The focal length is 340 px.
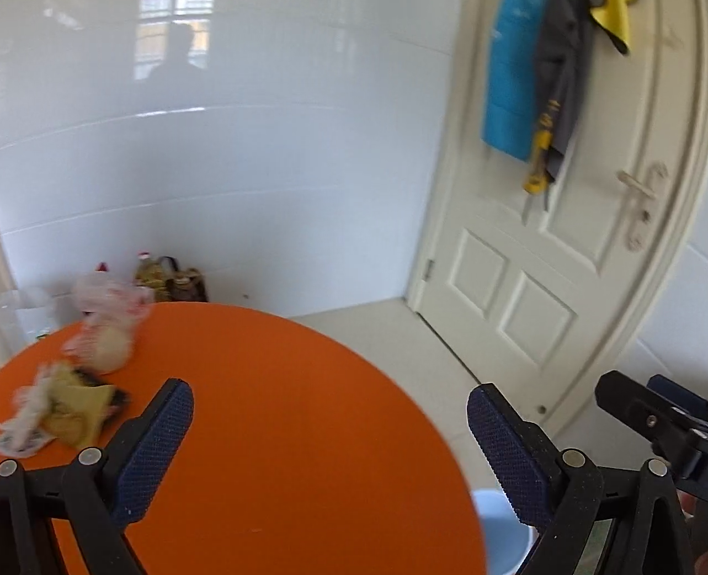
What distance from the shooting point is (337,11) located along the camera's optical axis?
2.506ft

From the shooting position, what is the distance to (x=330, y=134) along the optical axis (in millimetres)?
998

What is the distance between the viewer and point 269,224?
1.100 metres

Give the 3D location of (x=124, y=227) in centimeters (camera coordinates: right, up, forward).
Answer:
(-72.7, 18.5, 90.2)

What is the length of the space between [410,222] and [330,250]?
33.5cm

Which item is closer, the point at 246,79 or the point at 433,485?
the point at 433,485

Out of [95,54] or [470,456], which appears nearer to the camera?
[95,54]

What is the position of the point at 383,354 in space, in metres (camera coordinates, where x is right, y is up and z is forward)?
(0.116, -0.256, 1.294)

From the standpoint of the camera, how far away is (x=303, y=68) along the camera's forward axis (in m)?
0.841

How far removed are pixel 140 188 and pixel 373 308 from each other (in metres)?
1.043

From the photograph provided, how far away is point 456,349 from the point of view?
142.1cm

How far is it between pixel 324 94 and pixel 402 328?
0.954m

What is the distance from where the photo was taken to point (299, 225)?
1147 millimetres

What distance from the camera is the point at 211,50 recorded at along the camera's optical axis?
2.336ft

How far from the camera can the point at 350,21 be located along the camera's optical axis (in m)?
0.794

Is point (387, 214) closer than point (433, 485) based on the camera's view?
No

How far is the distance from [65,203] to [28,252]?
0.257m
